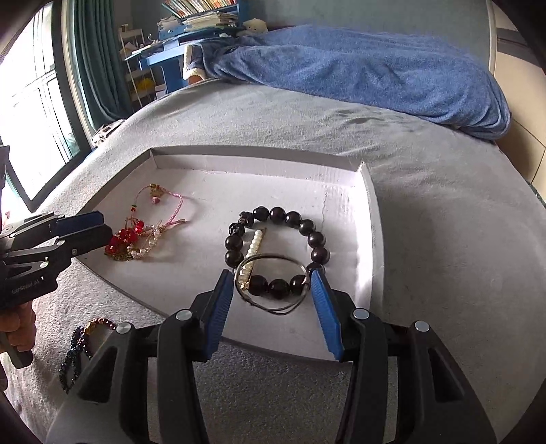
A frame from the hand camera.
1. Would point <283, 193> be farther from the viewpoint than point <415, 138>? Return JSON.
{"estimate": false}
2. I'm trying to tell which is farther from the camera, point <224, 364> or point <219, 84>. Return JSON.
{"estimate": "point <219, 84>"}
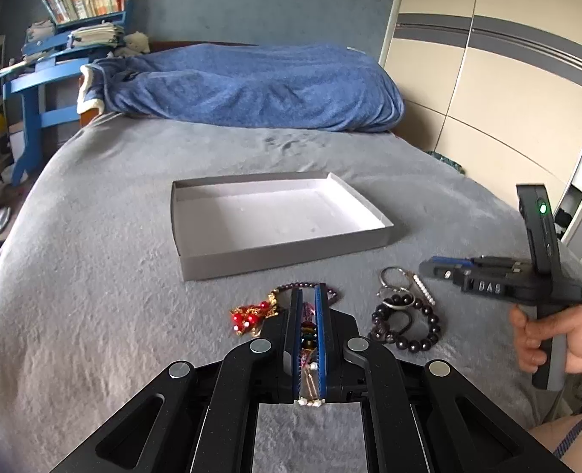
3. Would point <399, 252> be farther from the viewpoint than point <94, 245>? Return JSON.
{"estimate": true}
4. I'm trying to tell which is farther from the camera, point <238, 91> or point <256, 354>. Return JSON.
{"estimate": "point <238, 91>"}
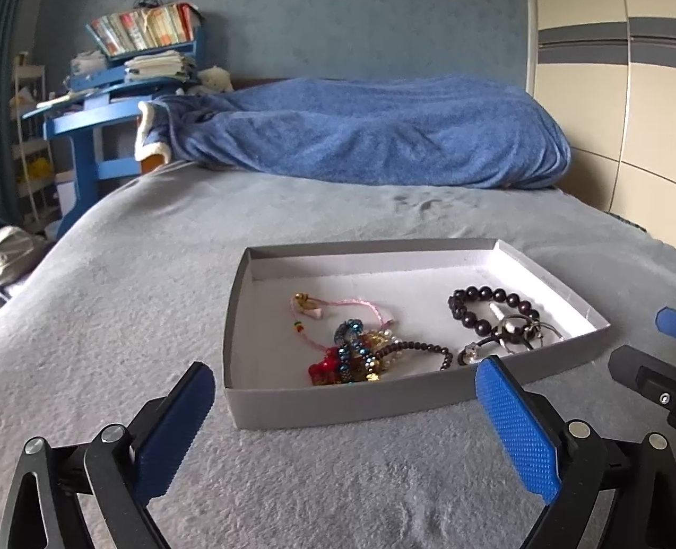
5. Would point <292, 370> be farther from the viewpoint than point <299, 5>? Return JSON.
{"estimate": false}
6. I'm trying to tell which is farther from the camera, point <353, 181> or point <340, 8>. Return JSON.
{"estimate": "point <340, 8>"}
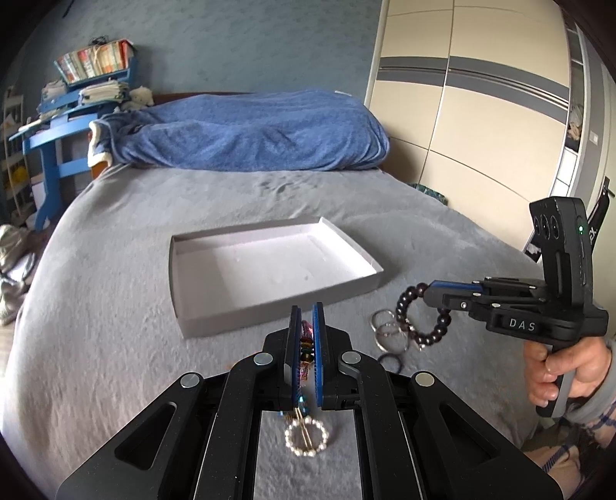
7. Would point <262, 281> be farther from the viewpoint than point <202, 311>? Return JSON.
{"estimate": true}
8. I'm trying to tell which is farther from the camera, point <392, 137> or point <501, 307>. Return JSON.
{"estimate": "point <392, 137>"}
